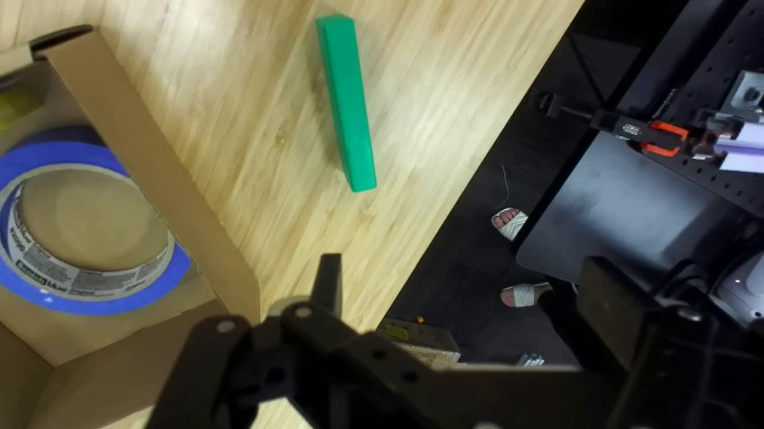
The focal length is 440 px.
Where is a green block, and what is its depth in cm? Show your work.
Location: (347, 103)
Opposite edges: (331, 106), (364, 100)
Span in pixels = sqrt((364 - 331)^2 + (106 - 100)^2) = 34 px
True span: about 1.7 cm
Depth = focal length * true span / span in pixels = 440 * 1.7 / 34 = 22.0 cm
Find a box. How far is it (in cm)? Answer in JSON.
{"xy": [152, 161], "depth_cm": 20.5}
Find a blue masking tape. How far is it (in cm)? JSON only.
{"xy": [65, 153], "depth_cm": 20.2}
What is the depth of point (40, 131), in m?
0.22
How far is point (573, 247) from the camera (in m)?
0.49
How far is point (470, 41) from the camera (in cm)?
25.2
